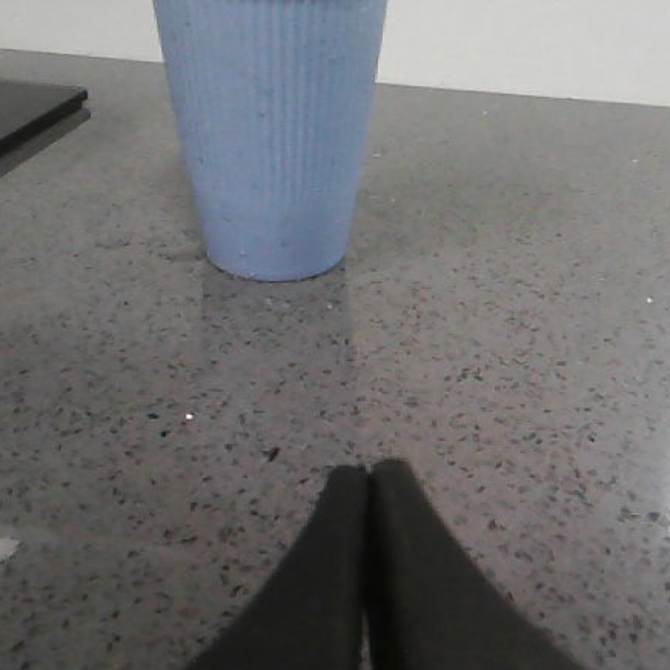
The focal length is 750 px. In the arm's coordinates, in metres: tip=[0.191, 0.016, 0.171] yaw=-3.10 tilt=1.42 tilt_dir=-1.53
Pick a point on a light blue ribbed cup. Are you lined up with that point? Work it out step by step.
Light blue ribbed cup: pixel (269, 42)
Spot straight below the gripper: below the image
Gap right in the image ~ -0.029 m
Gap up in the image ~ 0.145 m
Image right, in the arm's axes = (cos(yaw), sin(yaw)) = (cos(-3.10), sin(-3.10)) = (-0.999, -0.042)
Image up, in the arm's axes = (-sin(yaw), cos(yaw)) = (0.042, -0.999)
Move = gap right * image right + gap up * image up = -0.029 * (-0.999, -0.042) + 0.145 * (0.042, -0.999) = (0.035, -0.144) m
Target = tip + move = (0.191, 0.016) + (0.035, -0.144) = (0.226, -0.128) m
Length of the move = sqrt(0.035**2 + (-0.144)**2) = 0.148 m
Lined up (within 0.02 m)? 0.148 >= 0.02, so no
